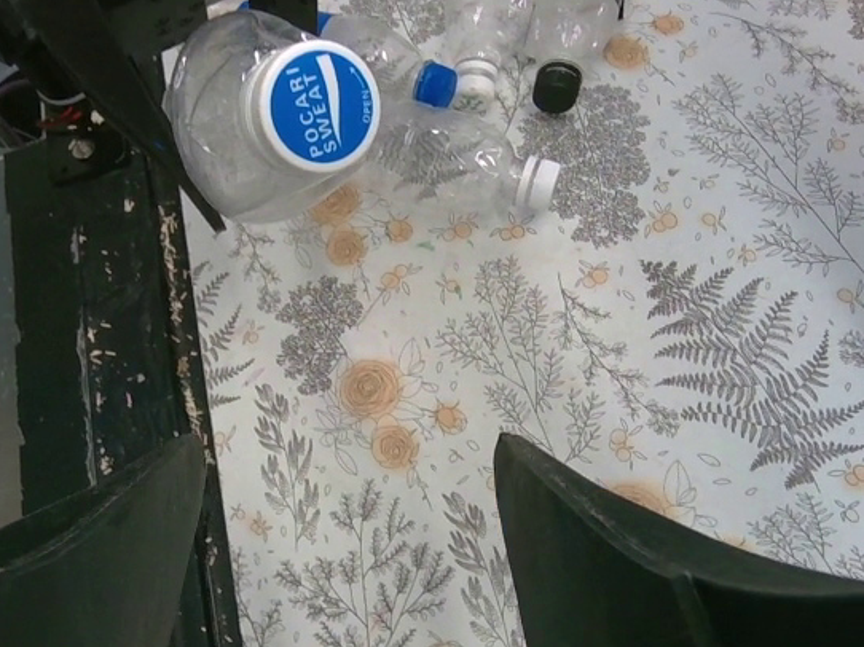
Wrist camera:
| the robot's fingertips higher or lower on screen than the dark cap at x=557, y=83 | lower |
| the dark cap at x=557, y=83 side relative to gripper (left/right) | right |
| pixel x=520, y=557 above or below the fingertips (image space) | below |
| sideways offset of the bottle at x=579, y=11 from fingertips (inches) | 5.8 right |
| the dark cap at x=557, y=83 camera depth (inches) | 16.2 |
